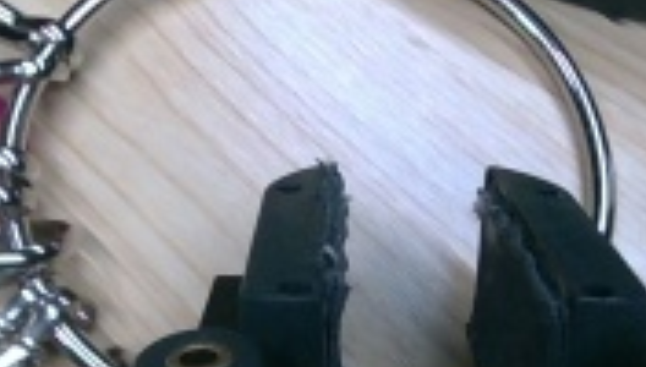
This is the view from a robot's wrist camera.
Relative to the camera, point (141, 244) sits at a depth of 4.6 in.
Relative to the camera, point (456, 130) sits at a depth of 4.8 in.
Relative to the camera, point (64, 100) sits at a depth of 5.0 in.
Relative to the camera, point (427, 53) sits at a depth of 5.1 in.
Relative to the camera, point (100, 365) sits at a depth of 4.2 in.
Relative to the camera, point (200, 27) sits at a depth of 5.2 in.
